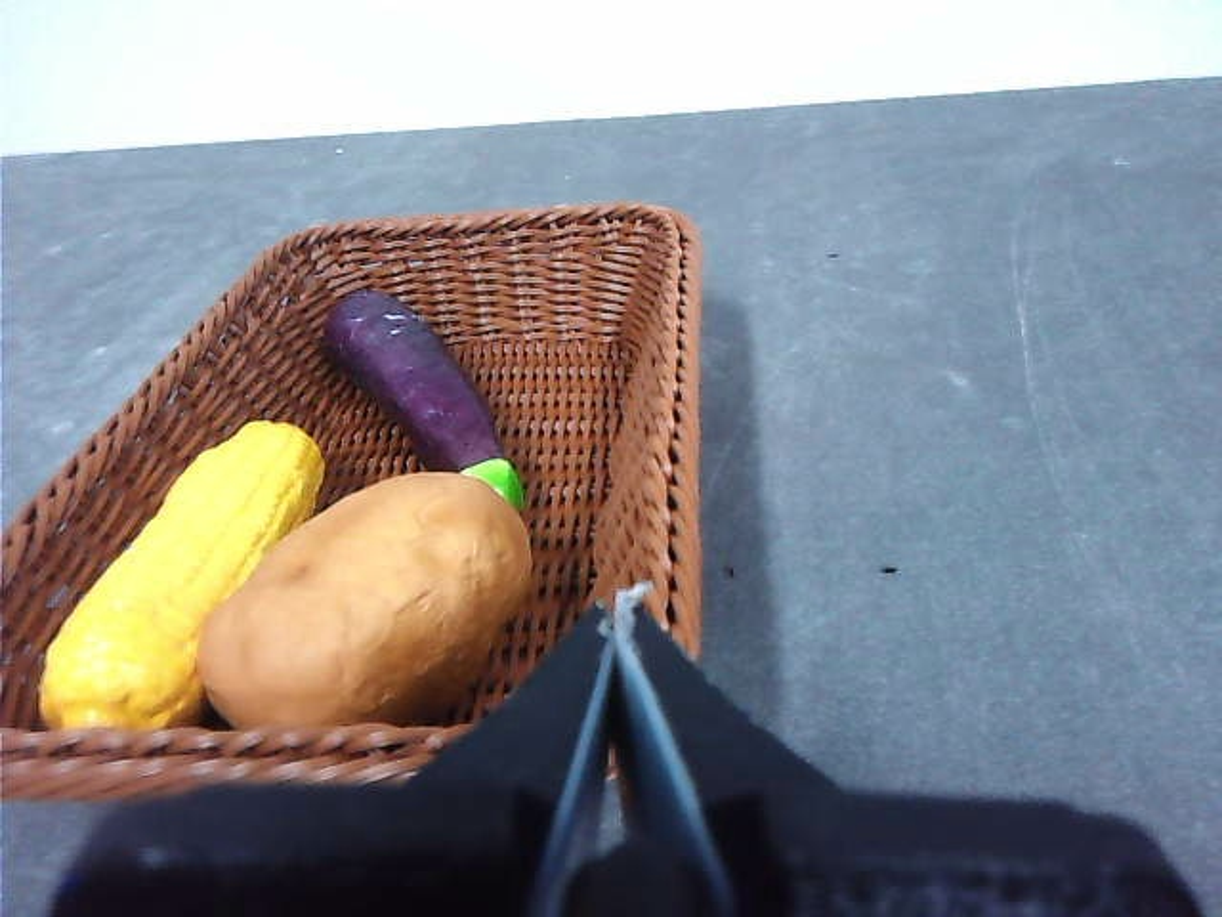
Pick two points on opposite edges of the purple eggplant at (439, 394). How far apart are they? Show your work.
Actual span ≈ 2.9 cm
Opposite edges: (403, 425), (463, 375)
Span in pixels = √((463 − 403)² + (425 − 375)²) = 78 px
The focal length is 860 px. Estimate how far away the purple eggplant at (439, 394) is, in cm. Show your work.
Distance = focal length × actual span ÷ span in pixels = 860 × 2.9 ÷ 78 = 32.0 cm
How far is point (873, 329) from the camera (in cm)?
40.8
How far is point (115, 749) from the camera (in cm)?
17.8
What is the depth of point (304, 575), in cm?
20.9
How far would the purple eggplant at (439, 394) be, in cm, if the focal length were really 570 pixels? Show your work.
Distance = focal length × actual span ÷ span in pixels = 570 × 2.9 ÷ 78 = 21.2 cm
